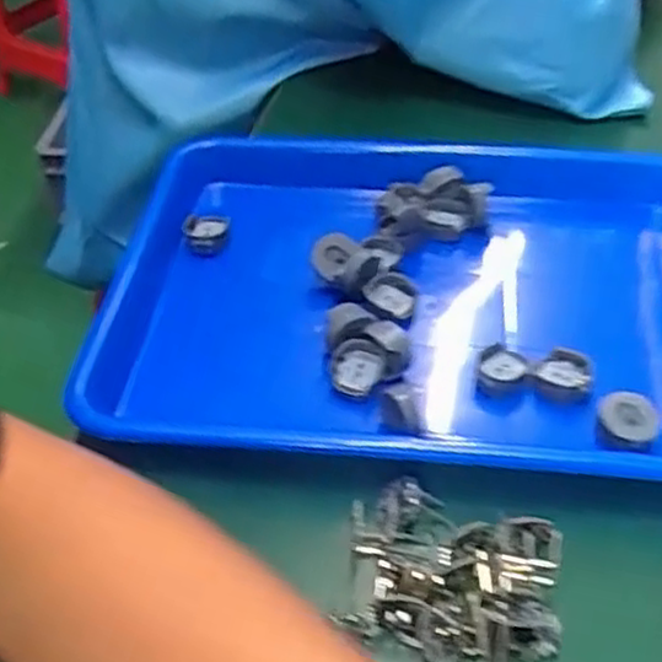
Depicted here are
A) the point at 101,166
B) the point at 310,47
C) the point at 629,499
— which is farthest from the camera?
the point at 101,166

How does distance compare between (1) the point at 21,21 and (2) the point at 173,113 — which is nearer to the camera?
(2) the point at 173,113

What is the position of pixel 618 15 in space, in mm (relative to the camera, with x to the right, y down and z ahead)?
(210, -230, 649)

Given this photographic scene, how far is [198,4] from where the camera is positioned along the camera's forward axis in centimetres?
68.6

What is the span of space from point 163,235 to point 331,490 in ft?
0.889

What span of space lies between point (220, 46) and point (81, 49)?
5.30 inches

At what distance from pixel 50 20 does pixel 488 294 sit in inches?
80.26

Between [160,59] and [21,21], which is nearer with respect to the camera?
[160,59]

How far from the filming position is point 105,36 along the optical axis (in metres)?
0.715

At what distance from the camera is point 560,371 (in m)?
0.434

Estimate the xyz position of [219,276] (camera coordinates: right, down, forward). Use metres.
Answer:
(-0.077, -0.037, 0.608)

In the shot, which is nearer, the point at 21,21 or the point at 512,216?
the point at 512,216

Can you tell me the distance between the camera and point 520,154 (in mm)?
554

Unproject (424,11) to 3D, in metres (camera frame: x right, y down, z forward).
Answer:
(0.065, -0.222, 0.620)

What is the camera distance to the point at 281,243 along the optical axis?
0.593 m

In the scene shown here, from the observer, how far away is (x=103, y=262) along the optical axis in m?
0.881

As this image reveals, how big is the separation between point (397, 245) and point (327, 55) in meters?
0.237

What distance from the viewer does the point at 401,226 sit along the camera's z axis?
0.523m

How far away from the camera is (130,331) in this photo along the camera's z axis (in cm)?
61.9

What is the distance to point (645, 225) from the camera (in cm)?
55.2

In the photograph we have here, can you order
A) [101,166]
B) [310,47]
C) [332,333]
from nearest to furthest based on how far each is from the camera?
[332,333], [310,47], [101,166]

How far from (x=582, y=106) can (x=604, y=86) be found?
2.1cm

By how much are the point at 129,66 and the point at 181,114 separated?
0.056m
